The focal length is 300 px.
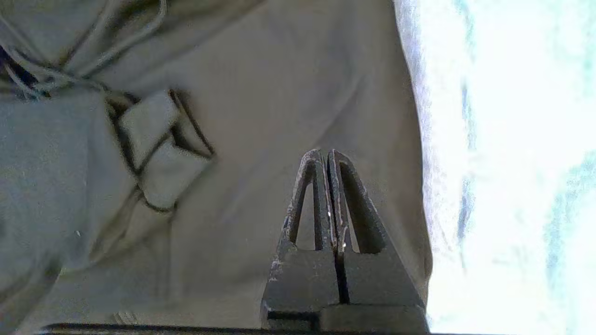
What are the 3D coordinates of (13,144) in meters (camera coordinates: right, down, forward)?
(-0.242, -0.021, 0.251)

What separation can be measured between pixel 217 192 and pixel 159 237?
69mm

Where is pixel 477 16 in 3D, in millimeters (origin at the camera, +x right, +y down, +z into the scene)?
(116, -99, 195)

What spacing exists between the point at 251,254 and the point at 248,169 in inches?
2.83

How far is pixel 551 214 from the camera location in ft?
0.684

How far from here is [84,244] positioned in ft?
0.823

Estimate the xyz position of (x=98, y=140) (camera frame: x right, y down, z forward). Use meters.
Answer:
(-0.158, -0.022, 0.234)

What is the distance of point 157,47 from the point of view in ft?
0.763

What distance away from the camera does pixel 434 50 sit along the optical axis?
201 mm

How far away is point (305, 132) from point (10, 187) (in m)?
0.261

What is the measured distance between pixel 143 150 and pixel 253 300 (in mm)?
153

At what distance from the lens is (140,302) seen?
0.881 ft

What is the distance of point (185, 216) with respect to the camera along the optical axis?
25.1cm

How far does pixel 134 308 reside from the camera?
0.269 m

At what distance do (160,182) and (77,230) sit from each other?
90mm

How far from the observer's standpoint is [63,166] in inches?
9.71

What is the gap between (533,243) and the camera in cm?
21.6

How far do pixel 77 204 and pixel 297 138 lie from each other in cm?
19.3
